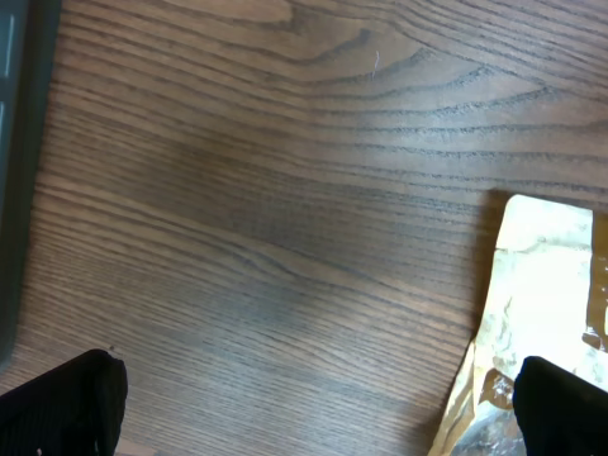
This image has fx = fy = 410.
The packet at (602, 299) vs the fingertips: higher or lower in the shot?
Higher
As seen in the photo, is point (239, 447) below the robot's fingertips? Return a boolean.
True
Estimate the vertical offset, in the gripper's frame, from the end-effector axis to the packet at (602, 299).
Down by 45 mm
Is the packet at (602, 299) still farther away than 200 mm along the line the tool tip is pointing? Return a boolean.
False
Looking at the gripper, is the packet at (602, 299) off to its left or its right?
Right
